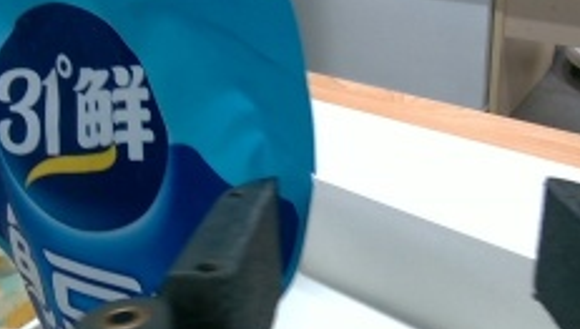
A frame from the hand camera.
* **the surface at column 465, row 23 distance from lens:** 1517mm.
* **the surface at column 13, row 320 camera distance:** 304mm.
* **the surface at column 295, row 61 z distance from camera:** 142mm.
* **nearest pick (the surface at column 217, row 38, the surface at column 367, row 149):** The surface at column 217, row 38.
